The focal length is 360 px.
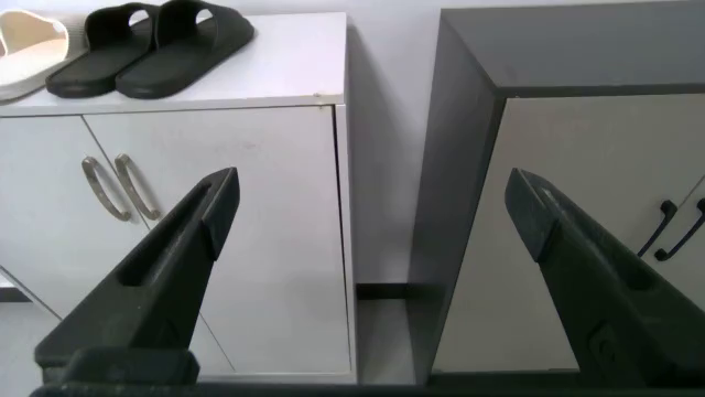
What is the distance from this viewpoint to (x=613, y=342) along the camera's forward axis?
76 mm

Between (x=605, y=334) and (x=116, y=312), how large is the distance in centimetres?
10.2

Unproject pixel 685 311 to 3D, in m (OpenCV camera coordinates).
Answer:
(0.066, 0.023, 0.071)

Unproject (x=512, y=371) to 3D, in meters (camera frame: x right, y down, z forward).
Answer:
(0.389, 0.417, 0.859)

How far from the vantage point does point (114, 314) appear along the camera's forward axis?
6.8 centimetres

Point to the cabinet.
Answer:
(278, 221)

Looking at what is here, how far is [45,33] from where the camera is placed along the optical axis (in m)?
0.533

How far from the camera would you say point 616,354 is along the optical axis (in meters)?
0.075

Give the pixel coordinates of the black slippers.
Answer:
(154, 44)

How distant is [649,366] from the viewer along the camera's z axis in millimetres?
66

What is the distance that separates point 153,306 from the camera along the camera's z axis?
0.071 meters

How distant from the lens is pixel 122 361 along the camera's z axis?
5.8 centimetres

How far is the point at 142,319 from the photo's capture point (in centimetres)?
6.7
